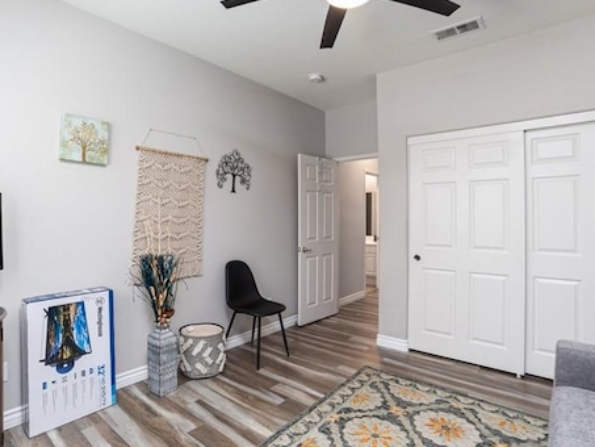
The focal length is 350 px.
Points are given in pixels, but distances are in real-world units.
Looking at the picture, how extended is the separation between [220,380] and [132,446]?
0.90m

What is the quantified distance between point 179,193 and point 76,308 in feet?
3.99

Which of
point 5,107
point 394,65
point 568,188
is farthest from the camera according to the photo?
point 394,65

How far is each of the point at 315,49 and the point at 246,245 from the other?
1976mm

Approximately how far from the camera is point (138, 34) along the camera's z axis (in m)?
2.68

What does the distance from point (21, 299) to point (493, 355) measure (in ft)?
11.9

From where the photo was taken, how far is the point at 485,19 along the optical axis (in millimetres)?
2737

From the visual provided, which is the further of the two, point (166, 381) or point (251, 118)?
point (251, 118)

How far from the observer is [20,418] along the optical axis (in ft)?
6.65

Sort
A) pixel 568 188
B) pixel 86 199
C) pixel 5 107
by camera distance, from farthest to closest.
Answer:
pixel 568 188, pixel 86 199, pixel 5 107

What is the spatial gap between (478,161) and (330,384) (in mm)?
2272

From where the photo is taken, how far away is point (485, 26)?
9.33ft

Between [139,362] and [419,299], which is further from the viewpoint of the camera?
[419,299]

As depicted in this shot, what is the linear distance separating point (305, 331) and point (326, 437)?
1.97 metres

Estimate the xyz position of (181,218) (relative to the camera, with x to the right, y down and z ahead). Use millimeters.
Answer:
(-1029, -41, 2983)

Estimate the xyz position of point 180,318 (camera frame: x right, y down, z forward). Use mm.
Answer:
(-1047, 843, 2999)

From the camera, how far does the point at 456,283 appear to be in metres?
3.29

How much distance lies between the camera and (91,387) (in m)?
2.20

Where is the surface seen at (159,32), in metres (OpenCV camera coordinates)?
(-1.11, -1.52, 2.68)

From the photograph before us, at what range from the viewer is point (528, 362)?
3027 millimetres

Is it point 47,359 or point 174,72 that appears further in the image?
point 174,72

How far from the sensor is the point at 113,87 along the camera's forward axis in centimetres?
252

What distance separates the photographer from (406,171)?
3.51m
